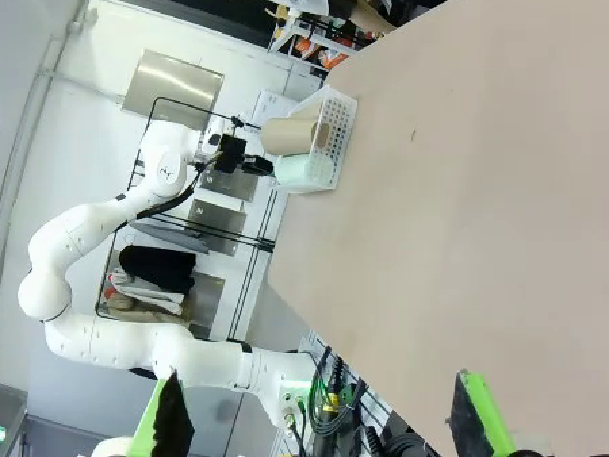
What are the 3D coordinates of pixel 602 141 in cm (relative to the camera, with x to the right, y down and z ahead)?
(25.8, -7.7, 36.8)

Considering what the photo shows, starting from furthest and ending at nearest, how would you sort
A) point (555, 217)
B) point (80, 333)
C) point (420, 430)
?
point (80, 333), point (420, 430), point (555, 217)

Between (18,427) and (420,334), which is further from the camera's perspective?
(18,427)

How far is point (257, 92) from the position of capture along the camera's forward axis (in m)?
4.31

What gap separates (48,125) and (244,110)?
5.757 feet

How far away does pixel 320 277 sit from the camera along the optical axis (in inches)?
36.35

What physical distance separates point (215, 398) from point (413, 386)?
12.866ft

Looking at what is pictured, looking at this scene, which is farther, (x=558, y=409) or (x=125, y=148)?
(x=125, y=148)

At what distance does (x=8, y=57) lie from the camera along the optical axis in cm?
283.6

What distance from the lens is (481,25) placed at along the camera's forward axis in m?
0.60

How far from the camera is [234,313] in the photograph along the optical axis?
4.31m

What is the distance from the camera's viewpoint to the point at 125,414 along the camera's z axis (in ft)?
13.56

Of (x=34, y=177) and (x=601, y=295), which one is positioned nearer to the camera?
(x=601, y=295)

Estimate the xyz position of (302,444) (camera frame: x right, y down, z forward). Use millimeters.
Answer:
(-5, 469, 1001)

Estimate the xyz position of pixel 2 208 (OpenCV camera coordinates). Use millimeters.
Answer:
(-2457, -168, 3479)

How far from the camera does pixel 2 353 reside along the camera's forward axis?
376.6 cm

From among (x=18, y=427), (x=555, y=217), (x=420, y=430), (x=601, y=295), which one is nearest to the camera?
(x=601, y=295)

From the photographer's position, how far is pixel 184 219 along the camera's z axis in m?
4.12

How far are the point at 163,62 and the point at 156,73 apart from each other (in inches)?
4.52

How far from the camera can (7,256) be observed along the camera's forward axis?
3.76 m

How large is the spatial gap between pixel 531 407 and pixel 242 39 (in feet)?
14.50

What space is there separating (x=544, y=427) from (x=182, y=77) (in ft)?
13.95

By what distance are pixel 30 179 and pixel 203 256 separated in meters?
1.69
